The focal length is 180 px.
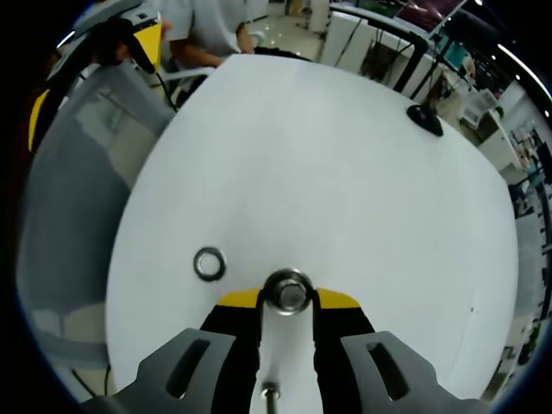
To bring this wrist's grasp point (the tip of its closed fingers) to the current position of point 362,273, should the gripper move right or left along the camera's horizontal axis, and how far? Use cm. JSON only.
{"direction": "right", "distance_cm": 8.1}

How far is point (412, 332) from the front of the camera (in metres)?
0.15

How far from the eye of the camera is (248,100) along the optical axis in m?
0.25

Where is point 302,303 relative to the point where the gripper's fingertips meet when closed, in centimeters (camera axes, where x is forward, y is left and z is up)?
(-2.2, -0.8, 0.3)

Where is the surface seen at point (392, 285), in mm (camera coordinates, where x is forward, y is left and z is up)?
(169, -125, -87)

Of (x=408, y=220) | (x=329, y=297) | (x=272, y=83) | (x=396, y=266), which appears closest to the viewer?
(x=329, y=297)

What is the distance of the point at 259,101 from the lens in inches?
9.74

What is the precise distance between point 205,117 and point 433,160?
397 millimetres

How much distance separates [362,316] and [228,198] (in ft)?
0.55

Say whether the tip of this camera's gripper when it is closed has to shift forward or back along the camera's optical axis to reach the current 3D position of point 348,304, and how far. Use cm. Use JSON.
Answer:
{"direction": "back", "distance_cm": 4.5}

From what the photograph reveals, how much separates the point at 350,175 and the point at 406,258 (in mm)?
126

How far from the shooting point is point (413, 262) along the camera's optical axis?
0.18 meters

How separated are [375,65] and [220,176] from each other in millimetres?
1911

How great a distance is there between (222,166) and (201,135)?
0.07m

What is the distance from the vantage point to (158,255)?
16.2 centimetres

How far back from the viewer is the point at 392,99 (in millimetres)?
295

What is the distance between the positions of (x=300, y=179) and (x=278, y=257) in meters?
0.09

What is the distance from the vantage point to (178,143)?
21.2 cm

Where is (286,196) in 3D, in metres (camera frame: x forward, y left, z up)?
(0.196, -0.005, 0.014)

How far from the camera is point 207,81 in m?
0.27

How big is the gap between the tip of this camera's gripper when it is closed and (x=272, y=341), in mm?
71

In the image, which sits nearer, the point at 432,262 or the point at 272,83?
the point at 432,262

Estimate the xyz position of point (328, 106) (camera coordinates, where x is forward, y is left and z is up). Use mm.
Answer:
(256, -74, 167)

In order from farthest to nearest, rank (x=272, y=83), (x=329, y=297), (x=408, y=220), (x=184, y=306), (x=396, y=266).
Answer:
1. (x=272, y=83)
2. (x=408, y=220)
3. (x=396, y=266)
4. (x=184, y=306)
5. (x=329, y=297)

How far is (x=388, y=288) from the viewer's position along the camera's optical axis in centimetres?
16.8

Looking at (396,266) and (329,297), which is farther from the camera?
(396,266)

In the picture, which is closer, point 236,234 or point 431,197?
point 236,234
